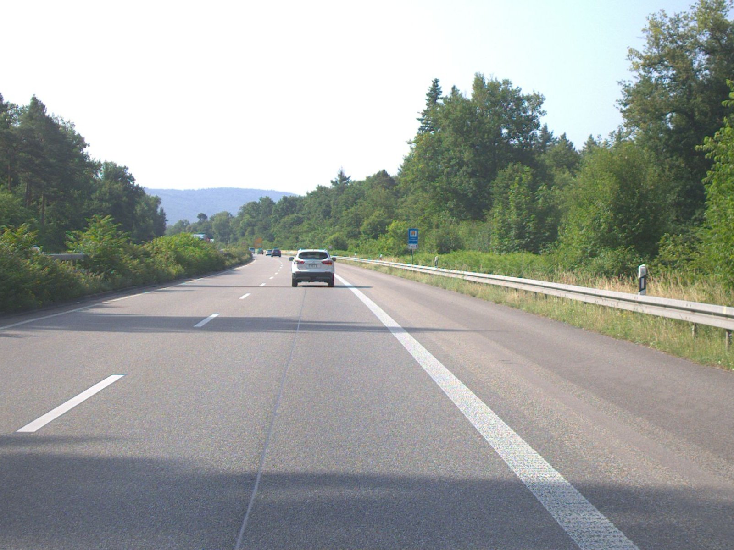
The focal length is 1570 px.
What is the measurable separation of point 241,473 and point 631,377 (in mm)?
9147

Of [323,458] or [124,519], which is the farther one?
[323,458]

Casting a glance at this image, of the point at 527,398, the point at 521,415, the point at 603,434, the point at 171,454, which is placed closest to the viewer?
the point at 171,454

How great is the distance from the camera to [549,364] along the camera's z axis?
20459 millimetres

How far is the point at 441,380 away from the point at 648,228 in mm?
31773

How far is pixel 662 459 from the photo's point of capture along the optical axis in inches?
451

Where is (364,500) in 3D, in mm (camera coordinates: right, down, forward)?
(-15, 1347, 9461)

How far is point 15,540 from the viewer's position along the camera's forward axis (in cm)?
797

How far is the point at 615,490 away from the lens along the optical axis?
9927mm

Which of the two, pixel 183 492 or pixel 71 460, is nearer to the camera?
pixel 183 492

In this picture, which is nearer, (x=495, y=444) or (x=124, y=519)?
(x=124, y=519)

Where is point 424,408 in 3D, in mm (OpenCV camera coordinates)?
(545, 1253, 14917)

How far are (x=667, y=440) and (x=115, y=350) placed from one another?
11545 millimetres

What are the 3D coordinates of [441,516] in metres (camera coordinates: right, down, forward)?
(0.42, 1.37, 8.97)

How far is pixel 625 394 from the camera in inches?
653

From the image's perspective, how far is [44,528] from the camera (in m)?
8.36

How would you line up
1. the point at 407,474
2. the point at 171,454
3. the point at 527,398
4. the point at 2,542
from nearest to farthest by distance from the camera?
the point at 2,542 → the point at 407,474 → the point at 171,454 → the point at 527,398

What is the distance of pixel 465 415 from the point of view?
14272 mm

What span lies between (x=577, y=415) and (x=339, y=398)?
2567 mm

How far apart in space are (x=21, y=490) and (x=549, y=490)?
3298mm

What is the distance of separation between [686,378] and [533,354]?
13.8 feet

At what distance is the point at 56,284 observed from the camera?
39.2 m

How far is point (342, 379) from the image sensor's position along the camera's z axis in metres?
18.0
